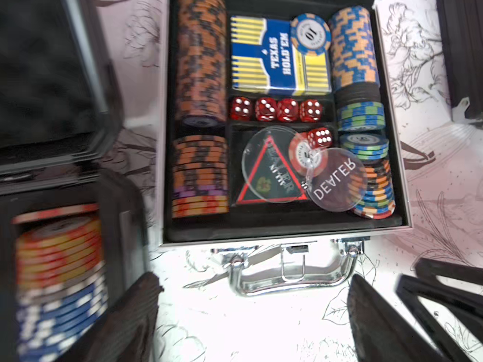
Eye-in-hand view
Query: Left or right: where is the wide black case near [22, 23] relative to the jaws?
Result: left
Query: Tell me the sideways distance I'd have to cover to line up with the blue-rimmed chip near [310, 34]. Give it in centimetres.
Result: right by 5.2
Query: How much approach distance remains between the fingertips and the blue-rimmed chip near [310, 34], in centimetres?
Result: 18.5
Query: Suppose you drive the end effector forward by 5.1 cm. Would you still come up short of the wide black case near [22, 23]? Yes or no?
Result: yes
Query: How much up or down, in gripper terms, separates the jaws' aim from the blue-rimmed chip near [310, 34], in centimetres?
Result: up by 7.3
Query: wrist view, how much up or down to line the jaws with the wide black case near [22, 23], in centimetres?
Result: up by 8.5
